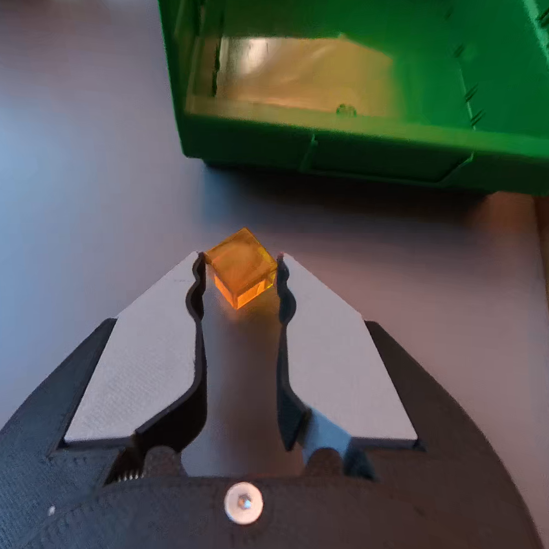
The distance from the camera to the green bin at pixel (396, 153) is 163 millimeters.
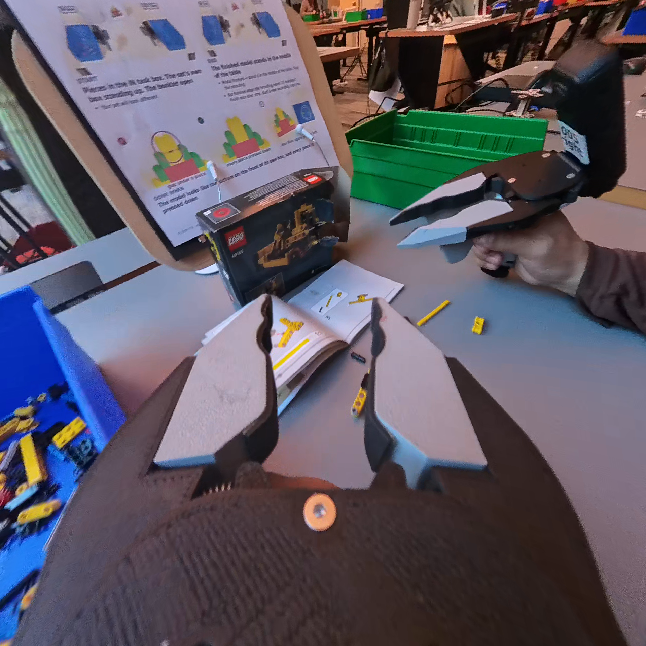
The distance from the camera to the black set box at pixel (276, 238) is 299 millimeters.
